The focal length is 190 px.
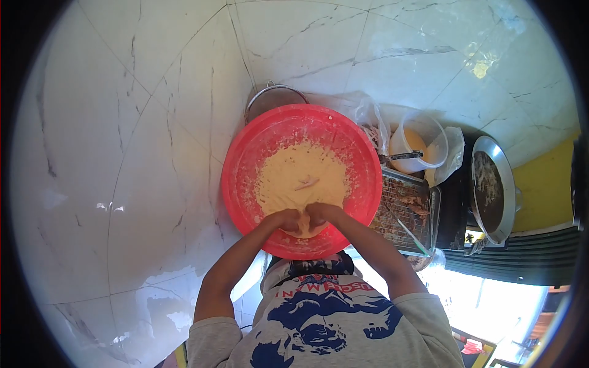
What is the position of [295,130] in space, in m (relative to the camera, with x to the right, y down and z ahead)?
(-0.009, -0.175, 0.631)

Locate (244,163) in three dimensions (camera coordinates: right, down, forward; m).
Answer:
(-0.169, -0.055, 0.582)

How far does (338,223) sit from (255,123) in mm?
361

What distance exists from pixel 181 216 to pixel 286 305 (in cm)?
26.9

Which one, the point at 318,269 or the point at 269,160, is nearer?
the point at 318,269

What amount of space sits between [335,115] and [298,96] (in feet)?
0.537

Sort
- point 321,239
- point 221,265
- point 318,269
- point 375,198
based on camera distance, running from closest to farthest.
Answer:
point 221,265, point 318,269, point 375,198, point 321,239

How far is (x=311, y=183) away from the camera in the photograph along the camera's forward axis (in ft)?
2.098

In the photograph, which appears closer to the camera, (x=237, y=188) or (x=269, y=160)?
(x=237, y=188)

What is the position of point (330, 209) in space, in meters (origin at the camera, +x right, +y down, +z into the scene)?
(0.081, 0.071, 0.462)

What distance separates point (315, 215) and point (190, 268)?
0.351 metres

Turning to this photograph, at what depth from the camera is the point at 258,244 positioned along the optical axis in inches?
16.13

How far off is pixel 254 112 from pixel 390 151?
51.0 centimetres

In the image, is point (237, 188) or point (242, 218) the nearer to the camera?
point (242, 218)

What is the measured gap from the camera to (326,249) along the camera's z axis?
461mm

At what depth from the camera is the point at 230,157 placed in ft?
1.658

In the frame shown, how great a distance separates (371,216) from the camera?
466 millimetres

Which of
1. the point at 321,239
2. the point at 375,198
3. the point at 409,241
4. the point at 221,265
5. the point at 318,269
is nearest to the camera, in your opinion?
the point at 221,265

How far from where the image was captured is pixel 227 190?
48.8cm

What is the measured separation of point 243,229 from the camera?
18.67 inches

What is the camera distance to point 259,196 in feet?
2.084

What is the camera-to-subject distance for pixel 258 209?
60.8 centimetres

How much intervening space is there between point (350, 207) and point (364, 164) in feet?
0.475
